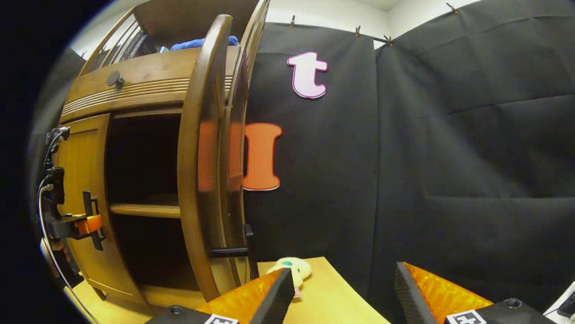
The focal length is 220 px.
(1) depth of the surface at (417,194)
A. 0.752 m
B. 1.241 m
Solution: A
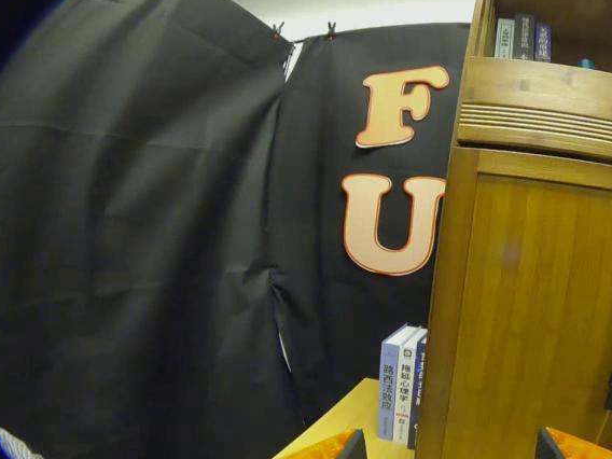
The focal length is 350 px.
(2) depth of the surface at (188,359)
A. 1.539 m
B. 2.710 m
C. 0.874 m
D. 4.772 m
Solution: C
